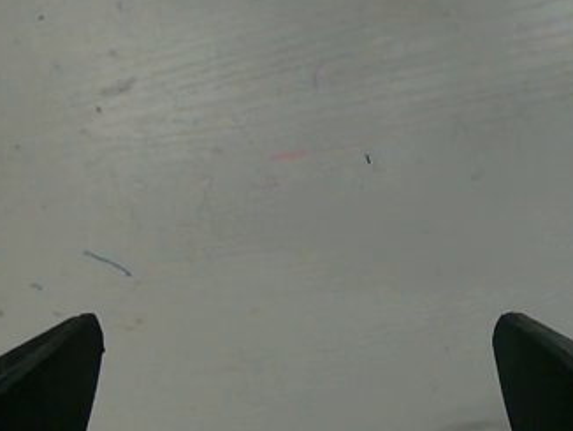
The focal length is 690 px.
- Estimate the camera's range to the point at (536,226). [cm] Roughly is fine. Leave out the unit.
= 28
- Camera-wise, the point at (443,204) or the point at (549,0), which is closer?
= point at (549,0)
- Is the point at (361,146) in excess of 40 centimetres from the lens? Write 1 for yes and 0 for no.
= 0
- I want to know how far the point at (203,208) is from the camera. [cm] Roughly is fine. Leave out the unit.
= 30
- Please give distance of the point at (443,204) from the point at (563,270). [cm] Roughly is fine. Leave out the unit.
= 6
